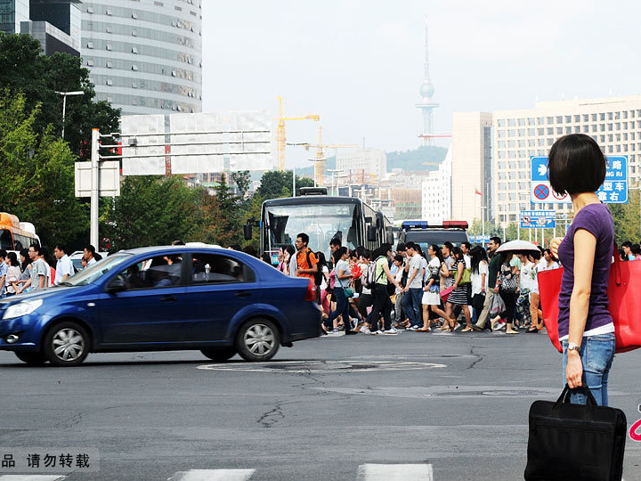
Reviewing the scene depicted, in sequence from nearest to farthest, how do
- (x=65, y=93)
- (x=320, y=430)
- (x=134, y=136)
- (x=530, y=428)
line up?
(x=530, y=428) → (x=320, y=430) → (x=134, y=136) → (x=65, y=93)

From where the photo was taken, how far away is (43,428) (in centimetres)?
915

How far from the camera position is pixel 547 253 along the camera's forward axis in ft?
80.7

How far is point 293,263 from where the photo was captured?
77.9 feet

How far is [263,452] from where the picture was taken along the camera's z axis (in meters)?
7.91

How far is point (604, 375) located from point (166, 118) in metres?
35.2

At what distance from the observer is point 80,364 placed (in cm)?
1539

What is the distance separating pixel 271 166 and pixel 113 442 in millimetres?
31411

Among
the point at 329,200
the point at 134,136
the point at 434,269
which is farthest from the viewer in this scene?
the point at 134,136

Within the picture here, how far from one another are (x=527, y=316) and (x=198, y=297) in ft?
39.2

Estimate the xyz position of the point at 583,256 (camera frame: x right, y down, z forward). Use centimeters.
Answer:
(112, 7, 499)

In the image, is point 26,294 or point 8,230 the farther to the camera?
point 8,230

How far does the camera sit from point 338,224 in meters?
32.9

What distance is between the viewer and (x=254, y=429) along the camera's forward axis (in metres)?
9.10

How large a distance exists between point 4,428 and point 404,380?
5116mm

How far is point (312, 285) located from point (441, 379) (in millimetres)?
3353

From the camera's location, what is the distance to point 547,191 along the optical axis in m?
44.8

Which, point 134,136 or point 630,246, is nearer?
point 630,246

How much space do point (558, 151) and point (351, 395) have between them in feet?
22.2

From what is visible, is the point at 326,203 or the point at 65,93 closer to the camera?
the point at 326,203

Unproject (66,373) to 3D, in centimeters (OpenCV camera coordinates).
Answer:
(-304, 159, 1417)

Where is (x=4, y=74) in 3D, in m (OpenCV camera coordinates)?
(-17.12, -8.98, 64.06)

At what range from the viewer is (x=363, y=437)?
857 cm
